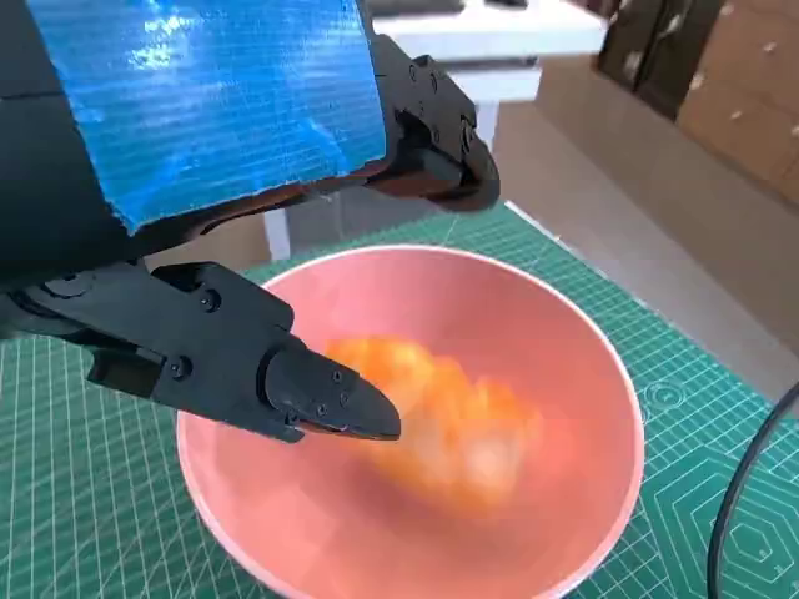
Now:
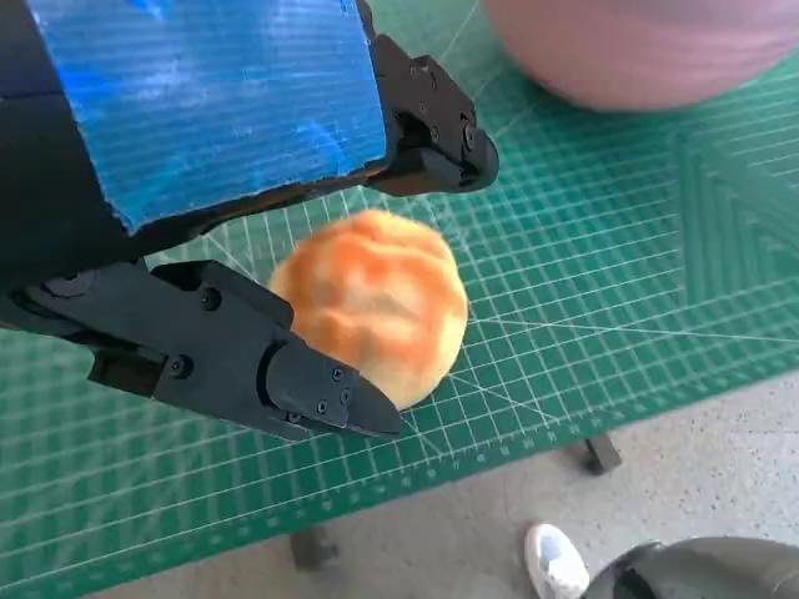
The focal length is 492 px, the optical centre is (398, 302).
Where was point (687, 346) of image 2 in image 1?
out of view
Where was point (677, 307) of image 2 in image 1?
out of view
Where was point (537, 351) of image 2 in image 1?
out of view
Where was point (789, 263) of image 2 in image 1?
out of view
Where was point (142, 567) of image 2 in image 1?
out of view
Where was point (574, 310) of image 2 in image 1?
out of view
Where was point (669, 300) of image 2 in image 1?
out of view
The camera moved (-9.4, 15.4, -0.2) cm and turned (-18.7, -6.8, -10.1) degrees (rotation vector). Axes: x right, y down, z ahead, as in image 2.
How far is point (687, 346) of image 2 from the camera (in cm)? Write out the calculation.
In image 1: out of view, so can't triangulate
Depth ≈ 20.5 cm
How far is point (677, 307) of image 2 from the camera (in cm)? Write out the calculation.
In image 1: out of view, so can't triangulate
Depth ≈ 21.4 cm
